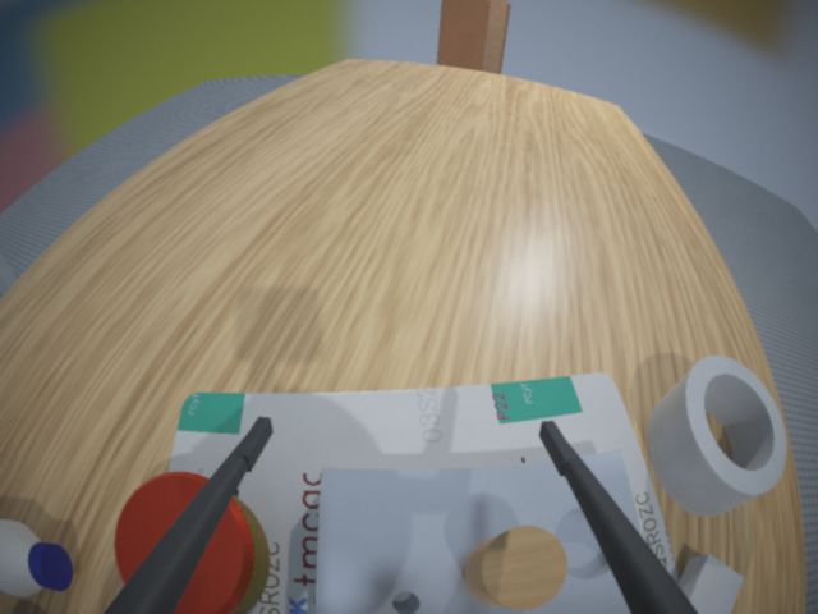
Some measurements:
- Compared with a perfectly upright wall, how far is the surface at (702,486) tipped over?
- 0°
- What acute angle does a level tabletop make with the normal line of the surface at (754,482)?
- 90°
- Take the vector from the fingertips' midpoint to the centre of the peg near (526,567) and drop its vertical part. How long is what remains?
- 7 cm
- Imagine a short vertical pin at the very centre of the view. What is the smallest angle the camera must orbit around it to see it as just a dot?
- 43°
